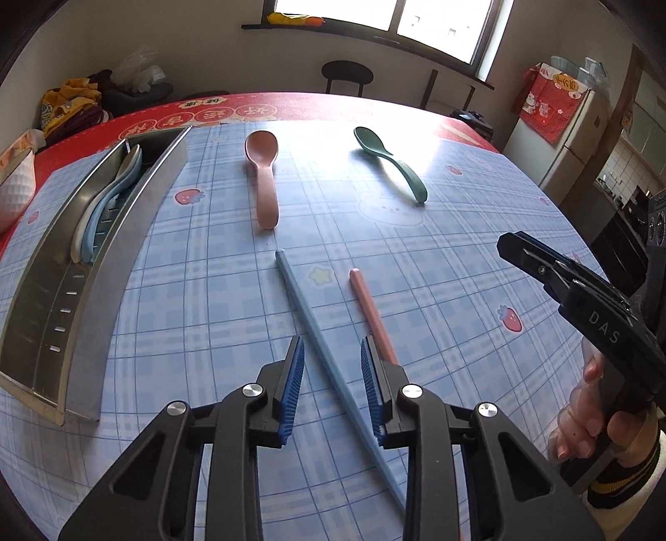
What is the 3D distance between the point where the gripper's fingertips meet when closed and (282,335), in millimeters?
30

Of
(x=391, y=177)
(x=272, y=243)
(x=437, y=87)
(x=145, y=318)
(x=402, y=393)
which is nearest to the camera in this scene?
(x=402, y=393)

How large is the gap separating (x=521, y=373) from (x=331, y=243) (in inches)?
7.24

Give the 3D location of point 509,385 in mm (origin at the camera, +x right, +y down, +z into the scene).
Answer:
(130, 79, 141)

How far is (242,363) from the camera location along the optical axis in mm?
128

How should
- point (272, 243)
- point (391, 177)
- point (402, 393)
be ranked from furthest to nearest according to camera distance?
point (391, 177), point (272, 243), point (402, 393)

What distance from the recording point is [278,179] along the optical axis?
23.2cm

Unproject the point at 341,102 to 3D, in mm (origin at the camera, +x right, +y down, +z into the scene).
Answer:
(23, -369, 451)

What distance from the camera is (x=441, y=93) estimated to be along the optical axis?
3.794ft

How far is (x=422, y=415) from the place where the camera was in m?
0.064

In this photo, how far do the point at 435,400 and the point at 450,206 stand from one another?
24.6 cm

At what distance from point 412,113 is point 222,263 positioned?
22.60 inches

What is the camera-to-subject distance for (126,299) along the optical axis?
132 millimetres

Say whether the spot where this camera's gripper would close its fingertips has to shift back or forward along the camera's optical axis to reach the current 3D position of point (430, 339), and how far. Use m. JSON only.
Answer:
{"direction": "forward", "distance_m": 0.026}

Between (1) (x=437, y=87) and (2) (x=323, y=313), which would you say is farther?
(1) (x=437, y=87)

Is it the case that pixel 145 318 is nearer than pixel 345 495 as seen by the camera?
No

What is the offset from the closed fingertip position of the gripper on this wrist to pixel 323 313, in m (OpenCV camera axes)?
(-0.004, -0.012, 0.025)

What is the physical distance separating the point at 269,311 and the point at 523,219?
370 mm

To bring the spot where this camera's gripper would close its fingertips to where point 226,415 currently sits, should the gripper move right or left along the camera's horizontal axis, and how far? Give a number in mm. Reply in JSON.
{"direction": "left", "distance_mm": 30}

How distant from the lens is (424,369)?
143 millimetres

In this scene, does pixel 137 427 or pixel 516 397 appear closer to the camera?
pixel 137 427

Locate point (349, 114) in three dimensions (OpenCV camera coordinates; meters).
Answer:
(0.033, -0.297, 0.400)

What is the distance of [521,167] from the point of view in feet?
4.330

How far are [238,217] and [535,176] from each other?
1890 mm

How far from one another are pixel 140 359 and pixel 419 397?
146 millimetres

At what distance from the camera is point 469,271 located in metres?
0.202

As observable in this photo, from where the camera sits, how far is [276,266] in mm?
170
